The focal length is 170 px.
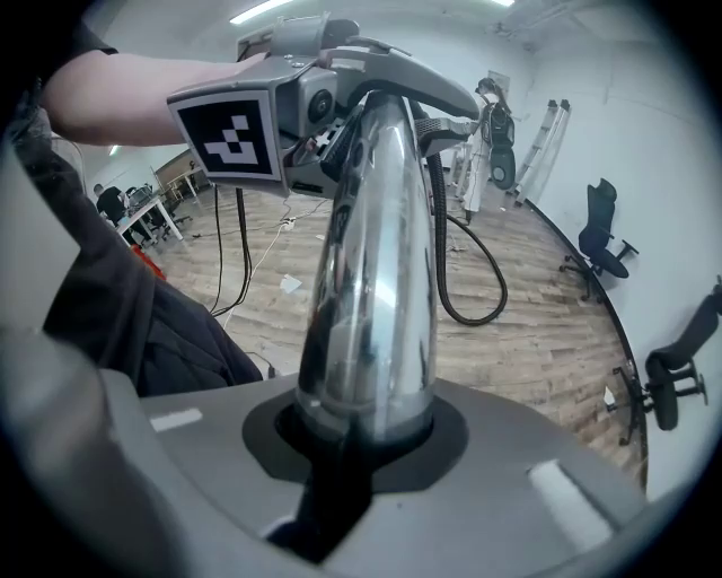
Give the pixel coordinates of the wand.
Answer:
(372, 281)

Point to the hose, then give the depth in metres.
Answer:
(474, 271), 1.203 metres

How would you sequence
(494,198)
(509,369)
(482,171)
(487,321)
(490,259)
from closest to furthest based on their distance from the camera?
1. (509,369)
2. (487,321)
3. (490,259)
4. (482,171)
5. (494,198)

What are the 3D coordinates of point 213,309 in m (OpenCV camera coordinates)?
(-1.113, 0.202, 1.040)

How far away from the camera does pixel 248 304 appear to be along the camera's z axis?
1.07 m

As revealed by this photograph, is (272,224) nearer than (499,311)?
No

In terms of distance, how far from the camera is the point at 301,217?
5.937 feet

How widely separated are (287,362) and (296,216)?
1.62 m

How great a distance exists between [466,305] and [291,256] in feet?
4.52

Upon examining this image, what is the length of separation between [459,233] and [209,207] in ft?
13.69

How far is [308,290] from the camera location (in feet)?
3.74

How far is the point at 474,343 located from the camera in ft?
2.78

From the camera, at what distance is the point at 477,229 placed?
158.9cm

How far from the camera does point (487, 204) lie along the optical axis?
203.8cm

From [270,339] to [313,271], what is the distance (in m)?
0.57

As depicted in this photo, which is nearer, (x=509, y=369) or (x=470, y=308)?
(x=509, y=369)

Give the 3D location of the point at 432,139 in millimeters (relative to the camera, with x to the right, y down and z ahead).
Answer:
(60, -122, 114)

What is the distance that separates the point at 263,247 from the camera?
1485 mm

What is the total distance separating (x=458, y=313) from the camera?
0.98m
